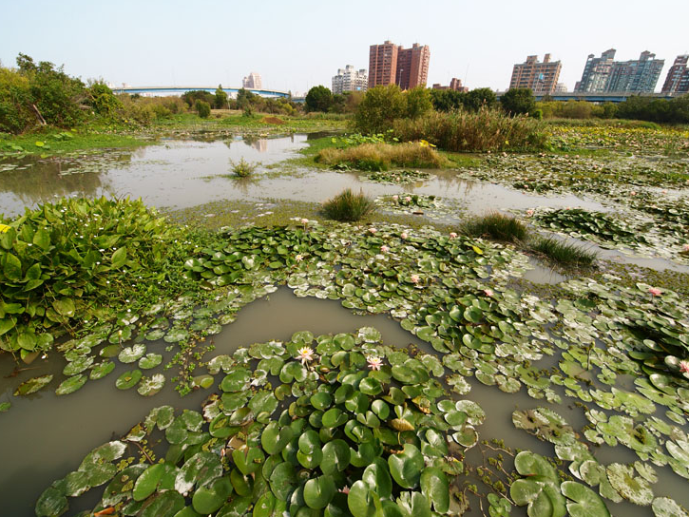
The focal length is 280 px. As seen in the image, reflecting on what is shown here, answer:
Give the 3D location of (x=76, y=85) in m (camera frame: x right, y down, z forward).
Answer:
(-15.15, -9.82, 15.72)

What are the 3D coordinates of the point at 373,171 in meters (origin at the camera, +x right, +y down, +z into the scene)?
(0.83, -2.53, 8.10)

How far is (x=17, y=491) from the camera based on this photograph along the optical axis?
124cm

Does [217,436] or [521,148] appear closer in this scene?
[217,436]

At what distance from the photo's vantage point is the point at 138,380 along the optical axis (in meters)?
1.76

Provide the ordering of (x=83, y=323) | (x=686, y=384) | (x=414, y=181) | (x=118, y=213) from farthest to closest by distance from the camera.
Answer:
(x=414, y=181) → (x=118, y=213) → (x=83, y=323) → (x=686, y=384)

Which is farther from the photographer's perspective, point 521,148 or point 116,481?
point 521,148

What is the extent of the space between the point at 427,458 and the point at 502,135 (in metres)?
12.7

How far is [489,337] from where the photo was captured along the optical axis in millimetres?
2106

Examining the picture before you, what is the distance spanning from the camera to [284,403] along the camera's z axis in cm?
164

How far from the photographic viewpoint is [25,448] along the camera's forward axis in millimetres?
1405

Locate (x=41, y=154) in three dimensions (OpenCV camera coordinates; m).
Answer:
(-10.16, -3.49, 9.33)

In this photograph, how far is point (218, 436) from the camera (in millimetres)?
1438

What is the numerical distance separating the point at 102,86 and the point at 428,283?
26.1 metres

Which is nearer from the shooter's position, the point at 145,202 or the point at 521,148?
the point at 145,202

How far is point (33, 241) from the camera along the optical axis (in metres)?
2.02

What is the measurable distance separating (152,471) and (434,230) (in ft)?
12.6

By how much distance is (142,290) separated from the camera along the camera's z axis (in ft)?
8.14

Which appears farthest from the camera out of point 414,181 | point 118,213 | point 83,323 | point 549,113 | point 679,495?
point 549,113

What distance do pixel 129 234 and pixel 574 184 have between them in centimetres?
867

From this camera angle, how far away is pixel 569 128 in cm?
1958

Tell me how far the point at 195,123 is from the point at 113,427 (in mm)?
32440

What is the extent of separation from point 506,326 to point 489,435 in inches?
37.3
